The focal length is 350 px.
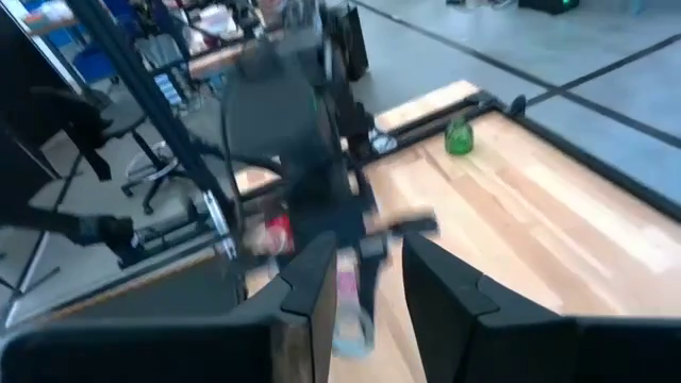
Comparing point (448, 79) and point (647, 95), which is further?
point (448, 79)

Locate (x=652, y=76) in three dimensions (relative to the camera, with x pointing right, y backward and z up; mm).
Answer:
(1997, -2167, 719)

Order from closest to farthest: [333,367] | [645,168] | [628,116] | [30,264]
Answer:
[333,367]
[645,168]
[628,116]
[30,264]

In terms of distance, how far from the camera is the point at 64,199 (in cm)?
294.8

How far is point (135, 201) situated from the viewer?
2614 millimetres

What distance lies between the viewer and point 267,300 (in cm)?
6.5

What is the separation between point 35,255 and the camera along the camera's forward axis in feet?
8.249

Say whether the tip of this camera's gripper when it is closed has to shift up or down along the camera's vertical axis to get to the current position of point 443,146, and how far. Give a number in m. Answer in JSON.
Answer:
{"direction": "up", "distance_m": 0.124}

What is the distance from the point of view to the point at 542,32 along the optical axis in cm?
296.4

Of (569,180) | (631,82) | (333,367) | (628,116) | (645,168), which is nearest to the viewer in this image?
(333,367)

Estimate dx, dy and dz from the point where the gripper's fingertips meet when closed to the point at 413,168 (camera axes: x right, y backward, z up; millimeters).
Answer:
(165, -707, 67)

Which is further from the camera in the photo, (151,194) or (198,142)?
(151,194)

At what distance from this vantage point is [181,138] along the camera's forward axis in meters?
0.670

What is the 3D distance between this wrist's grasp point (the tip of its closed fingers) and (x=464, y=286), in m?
0.043

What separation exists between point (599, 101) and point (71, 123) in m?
3.368

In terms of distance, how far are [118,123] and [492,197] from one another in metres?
2.434

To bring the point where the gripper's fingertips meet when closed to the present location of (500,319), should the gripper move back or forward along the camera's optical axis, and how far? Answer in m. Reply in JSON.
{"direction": "back", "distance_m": 0.052}

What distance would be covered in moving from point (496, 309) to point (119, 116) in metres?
2.789

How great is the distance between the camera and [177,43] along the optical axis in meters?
1.947

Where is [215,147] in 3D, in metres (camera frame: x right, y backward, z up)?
(-0.261, -0.722, 0.088)

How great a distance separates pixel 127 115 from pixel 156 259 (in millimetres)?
1943

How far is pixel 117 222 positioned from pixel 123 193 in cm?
234.7

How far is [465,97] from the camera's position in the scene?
0.951m

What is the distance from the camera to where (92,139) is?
2313 mm

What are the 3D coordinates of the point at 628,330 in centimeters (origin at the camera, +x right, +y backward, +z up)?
(3.0, -3.5, -1.5)

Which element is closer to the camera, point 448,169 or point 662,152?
point 448,169

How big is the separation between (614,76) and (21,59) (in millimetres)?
3930
